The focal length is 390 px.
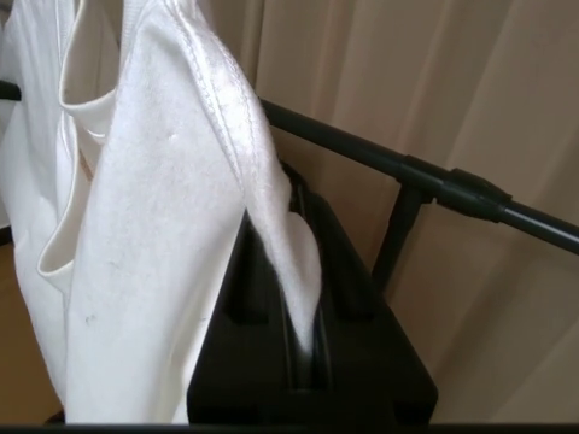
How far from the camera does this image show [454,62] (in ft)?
1.905

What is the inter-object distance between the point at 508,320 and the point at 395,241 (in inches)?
15.05

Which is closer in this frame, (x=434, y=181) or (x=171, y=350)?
(x=171, y=350)

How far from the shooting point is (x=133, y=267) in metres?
0.161

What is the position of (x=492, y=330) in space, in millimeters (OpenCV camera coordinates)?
(344, 194, 683)

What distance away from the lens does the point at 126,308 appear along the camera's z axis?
0.545 ft

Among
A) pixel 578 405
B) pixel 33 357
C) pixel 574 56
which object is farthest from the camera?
pixel 33 357

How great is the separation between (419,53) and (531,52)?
0.148 m

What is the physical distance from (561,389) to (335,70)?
644 mm

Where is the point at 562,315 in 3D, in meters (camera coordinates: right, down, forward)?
(0.406, 0.147, 0.605)

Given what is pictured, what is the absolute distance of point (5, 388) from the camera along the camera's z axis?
1147mm

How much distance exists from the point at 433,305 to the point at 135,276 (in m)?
0.678

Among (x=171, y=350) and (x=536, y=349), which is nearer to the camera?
(x=171, y=350)

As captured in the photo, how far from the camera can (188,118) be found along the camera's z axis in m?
0.139

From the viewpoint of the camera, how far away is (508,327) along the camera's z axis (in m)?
0.664

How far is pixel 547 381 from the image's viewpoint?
65.5 cm

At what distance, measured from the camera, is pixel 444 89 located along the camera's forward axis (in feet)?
1.973

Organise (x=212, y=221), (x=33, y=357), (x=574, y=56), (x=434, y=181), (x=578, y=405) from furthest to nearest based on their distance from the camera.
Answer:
(x=33, y=357) → (x=578, y=405) → (x=574, y=56) → (x=434, y=181) → (x=212, y=221)

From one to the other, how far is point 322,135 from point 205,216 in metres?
0.286

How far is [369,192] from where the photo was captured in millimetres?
738

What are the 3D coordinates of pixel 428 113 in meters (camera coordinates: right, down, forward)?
(0.218, -0.162, 0.629)

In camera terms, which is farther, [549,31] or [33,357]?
[33,357]

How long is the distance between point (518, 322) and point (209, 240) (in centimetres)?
66.9
